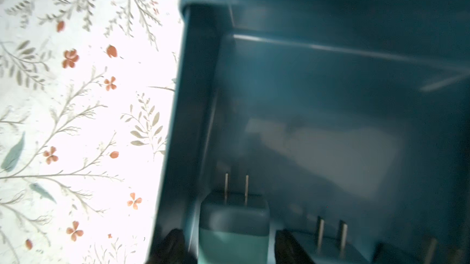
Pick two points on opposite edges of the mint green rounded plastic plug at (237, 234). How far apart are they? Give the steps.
Real size ≈ 3.8 cm
Endpoints: (198, 232), (268, 236)
Size in the image = √((268 − 198)² + (236 − 232)²) = 70 px
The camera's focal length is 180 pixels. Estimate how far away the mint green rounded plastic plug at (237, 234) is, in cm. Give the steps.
Distance = focal length × real size ÷ size in the image = 180 × 3.8 ÷ 70 = 9.8 cm
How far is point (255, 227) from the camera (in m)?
0.10
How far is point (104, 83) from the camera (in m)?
0.15
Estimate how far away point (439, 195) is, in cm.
11.6
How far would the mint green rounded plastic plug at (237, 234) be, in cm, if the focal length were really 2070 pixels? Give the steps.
Distance = focal length × real size ÷ size in the image = 2070 × 3.8 ÷ 70 = 112.4 cm
